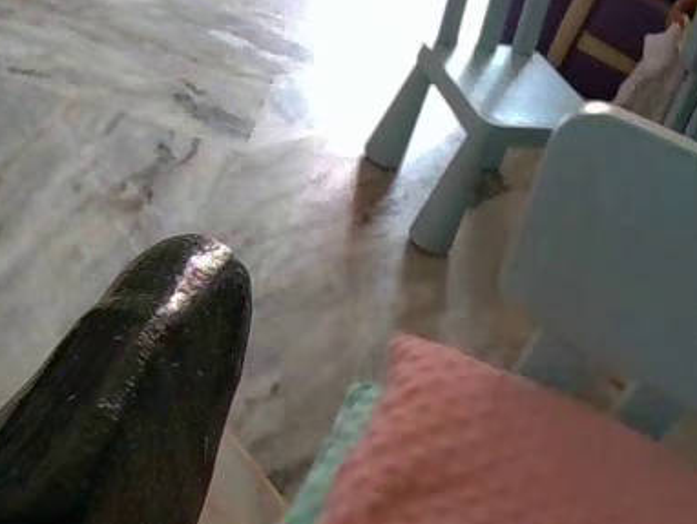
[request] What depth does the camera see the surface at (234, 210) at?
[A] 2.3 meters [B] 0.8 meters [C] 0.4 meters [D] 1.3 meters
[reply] D
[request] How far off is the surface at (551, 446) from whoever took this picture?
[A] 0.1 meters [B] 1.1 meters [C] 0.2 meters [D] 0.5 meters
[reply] D
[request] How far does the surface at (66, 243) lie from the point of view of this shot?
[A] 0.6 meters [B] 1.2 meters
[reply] B
